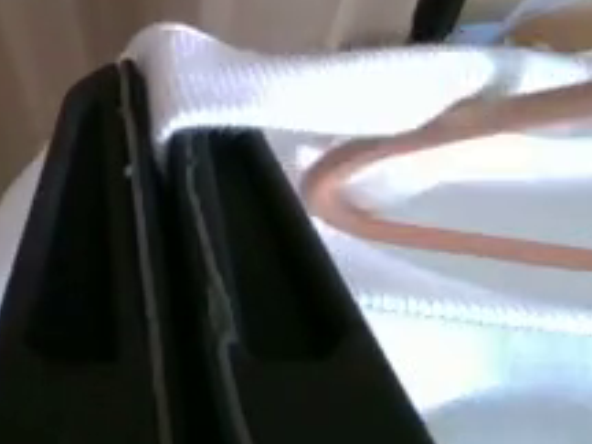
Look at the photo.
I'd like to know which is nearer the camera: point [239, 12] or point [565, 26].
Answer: Point [239, 12].
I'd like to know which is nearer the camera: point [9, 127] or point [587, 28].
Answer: Point [9, 127].
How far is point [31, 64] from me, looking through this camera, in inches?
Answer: 33.8 inches.
